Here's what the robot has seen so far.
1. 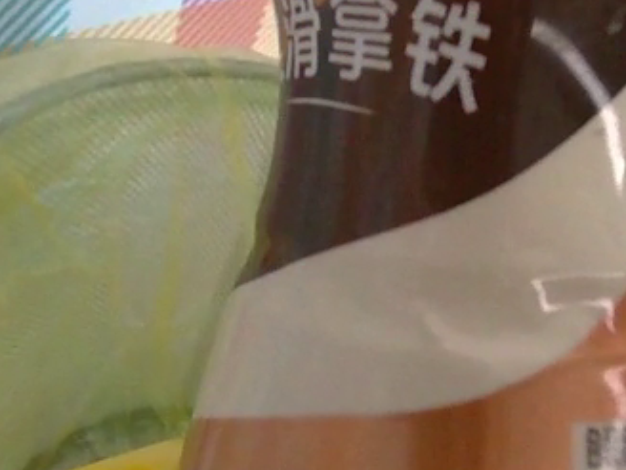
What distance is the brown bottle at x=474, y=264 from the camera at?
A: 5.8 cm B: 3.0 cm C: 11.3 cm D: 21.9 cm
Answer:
A
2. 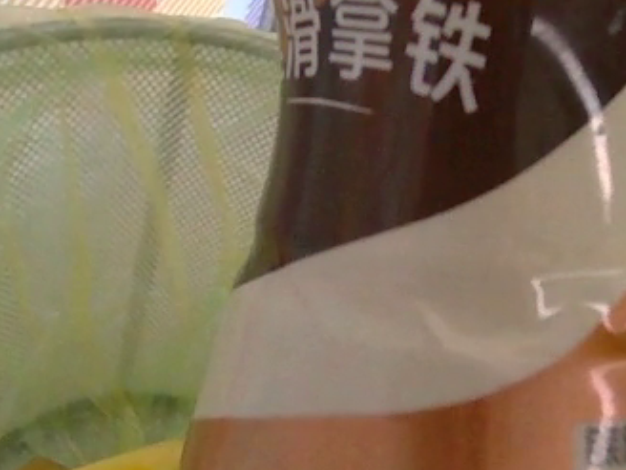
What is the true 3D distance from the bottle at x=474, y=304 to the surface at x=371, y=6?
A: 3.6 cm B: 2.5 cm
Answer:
B
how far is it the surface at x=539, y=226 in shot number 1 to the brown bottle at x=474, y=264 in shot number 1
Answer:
0.6 cm
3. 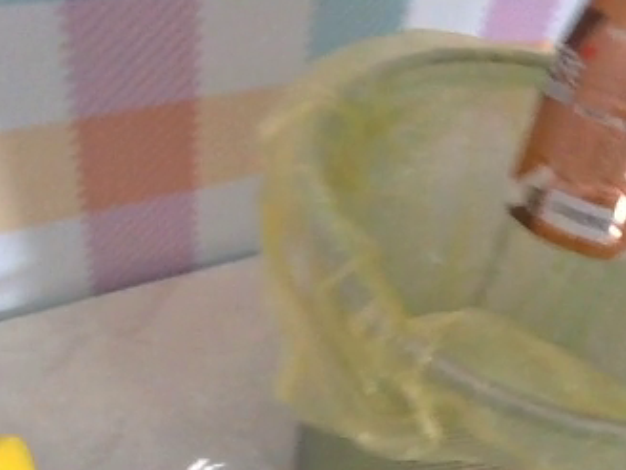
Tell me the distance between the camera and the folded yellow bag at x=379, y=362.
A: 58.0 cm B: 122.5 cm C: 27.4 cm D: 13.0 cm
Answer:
C
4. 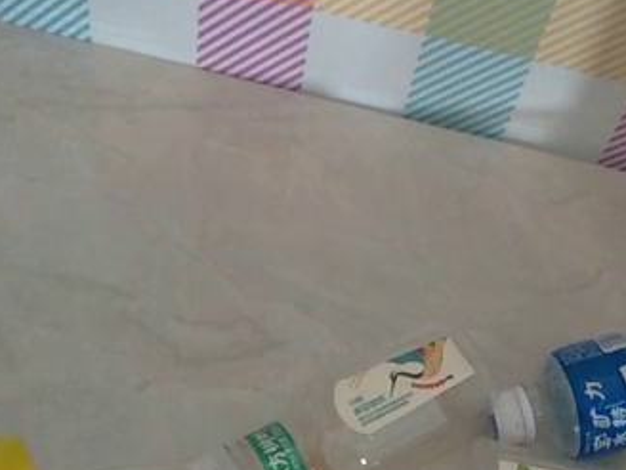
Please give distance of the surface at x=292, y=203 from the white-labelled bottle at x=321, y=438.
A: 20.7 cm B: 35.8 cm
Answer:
A
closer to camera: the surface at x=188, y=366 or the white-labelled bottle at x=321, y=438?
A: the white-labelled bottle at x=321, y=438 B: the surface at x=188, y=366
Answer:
A
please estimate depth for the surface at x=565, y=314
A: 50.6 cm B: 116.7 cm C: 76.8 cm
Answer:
A
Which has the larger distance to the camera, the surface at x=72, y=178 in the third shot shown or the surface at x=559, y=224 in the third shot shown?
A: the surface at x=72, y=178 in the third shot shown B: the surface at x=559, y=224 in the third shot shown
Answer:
A
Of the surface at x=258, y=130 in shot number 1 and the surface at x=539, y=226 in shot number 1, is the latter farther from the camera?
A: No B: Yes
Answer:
A
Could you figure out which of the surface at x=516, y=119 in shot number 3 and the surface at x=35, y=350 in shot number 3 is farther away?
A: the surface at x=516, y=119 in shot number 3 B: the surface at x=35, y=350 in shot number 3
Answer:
B
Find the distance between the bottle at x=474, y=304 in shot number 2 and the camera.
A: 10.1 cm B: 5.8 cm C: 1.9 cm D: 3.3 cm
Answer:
B
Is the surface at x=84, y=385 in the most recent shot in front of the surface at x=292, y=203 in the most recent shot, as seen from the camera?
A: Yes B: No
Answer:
A
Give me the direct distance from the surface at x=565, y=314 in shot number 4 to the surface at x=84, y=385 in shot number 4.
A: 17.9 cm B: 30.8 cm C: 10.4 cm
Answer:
B
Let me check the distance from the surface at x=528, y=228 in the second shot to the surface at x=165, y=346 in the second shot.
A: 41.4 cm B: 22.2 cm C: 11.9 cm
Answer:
A
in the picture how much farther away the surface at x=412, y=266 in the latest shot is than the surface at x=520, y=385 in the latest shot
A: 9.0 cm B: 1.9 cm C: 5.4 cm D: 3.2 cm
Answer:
A
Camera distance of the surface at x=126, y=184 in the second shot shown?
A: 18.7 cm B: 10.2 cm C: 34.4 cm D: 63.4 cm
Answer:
C
